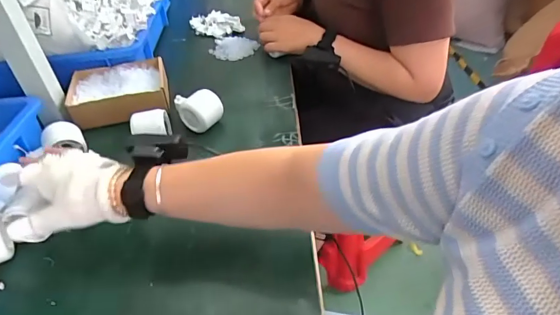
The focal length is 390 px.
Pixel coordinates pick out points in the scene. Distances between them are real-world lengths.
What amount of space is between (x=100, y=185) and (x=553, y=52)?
1.749m

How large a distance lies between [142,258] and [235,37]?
1.992 feet

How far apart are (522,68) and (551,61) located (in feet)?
2.287

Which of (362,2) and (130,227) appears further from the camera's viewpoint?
(362,2)

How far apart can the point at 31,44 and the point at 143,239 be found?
1.277 ft

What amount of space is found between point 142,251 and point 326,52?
0.482m

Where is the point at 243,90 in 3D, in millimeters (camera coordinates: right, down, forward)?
(-69, -127, 733)

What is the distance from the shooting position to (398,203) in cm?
30.4

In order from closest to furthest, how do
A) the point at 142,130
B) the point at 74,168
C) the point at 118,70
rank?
the point at 74,168, the point at 142,130, the point at 118,70

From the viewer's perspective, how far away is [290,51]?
80.7 cm

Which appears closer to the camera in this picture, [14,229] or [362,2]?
[14,229]

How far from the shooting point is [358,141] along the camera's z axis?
1.140ft

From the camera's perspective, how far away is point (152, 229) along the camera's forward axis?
0.487 m

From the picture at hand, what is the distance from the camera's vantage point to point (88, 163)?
0.480m

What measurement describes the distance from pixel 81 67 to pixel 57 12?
10.5cm

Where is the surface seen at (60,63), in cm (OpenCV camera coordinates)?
(-41.5, -17.8, 73.8)

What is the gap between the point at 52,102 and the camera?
68.2 cm

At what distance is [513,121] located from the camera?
0.734ft

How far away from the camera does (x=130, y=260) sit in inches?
19.24

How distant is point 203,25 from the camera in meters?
1.024

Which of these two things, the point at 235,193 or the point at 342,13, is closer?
the point at 235,193

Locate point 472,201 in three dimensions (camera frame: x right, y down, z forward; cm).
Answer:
(11.8, 2.7, 24.0)

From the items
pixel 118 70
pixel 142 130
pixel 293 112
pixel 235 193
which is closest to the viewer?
pixel 235 193
